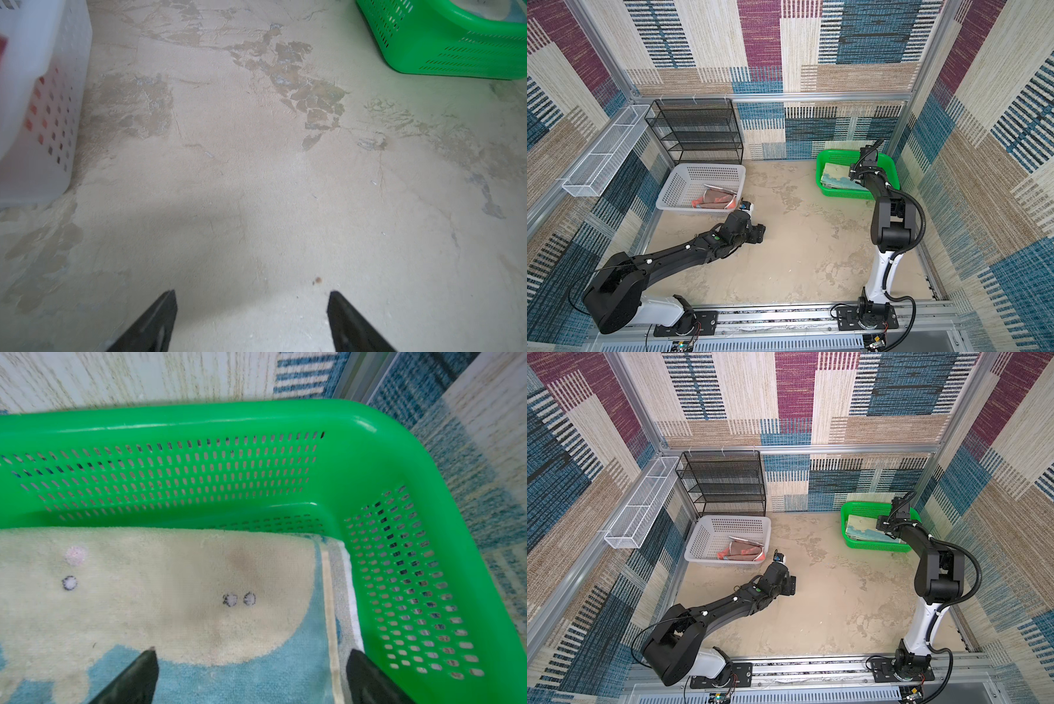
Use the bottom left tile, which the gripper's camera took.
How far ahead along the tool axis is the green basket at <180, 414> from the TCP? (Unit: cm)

Around 11.7 cm to go.

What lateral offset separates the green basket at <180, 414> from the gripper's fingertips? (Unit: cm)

Should be 4.9 cm to the left.

